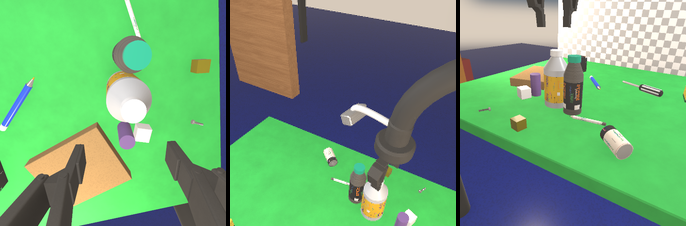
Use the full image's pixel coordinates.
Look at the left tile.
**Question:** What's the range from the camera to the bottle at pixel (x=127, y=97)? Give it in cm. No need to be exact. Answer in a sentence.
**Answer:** The bottle at pixel (x=127, y=97) has a depth from the camera of 20 centimeters.

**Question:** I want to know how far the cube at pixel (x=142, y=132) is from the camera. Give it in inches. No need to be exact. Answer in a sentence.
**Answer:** The camera sees the cube at pixel (x=142, y=132) at a depth of 13 inches.

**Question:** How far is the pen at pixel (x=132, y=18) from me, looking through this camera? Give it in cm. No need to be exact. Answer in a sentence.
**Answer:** The camera is separated from the pen at pixel (x=132, y=18) by 27 centimeters.

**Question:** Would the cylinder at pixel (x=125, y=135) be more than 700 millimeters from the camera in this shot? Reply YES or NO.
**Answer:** NO

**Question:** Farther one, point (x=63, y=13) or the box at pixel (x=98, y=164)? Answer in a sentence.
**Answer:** Of point (x=63, y=13) and the box at pixel (x=98, y=164), the one sitting further away is the box at pixel (x=98, y=164).

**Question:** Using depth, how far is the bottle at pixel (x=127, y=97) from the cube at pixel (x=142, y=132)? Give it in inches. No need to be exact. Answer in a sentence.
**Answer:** In the real scene, the bottle at pixel (x=127, y=97) and the cube at pixel (x=142, y=132) are separated by 6 inches, point to point.

